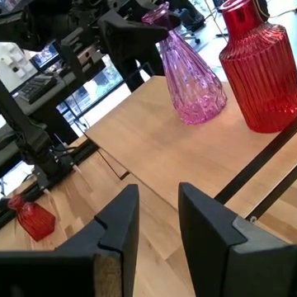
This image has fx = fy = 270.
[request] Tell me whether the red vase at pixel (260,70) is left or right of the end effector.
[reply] Right
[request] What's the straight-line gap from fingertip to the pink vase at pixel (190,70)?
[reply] 26.0 centimetres
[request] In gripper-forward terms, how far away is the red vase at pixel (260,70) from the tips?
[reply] 14.6 centimetres
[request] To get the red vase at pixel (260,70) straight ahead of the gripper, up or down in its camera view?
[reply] Up
